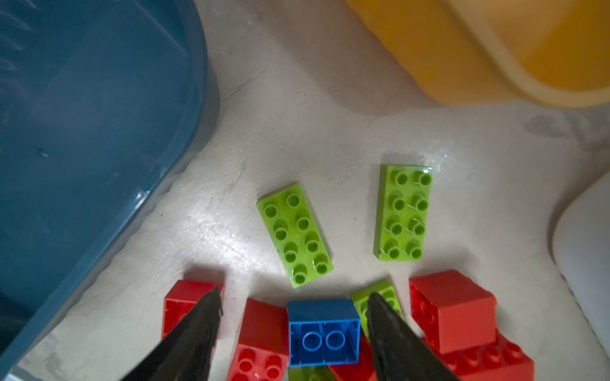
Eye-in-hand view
Would the red lego @ (261,356) have a smaller row number than the green brick @ (284,210) in an image array where row 0 is the top?
Answer:
no
If the image were rotated by two quarter turns, would the yellow bin @ (479,52) sit on the right or left?
Answer:
left
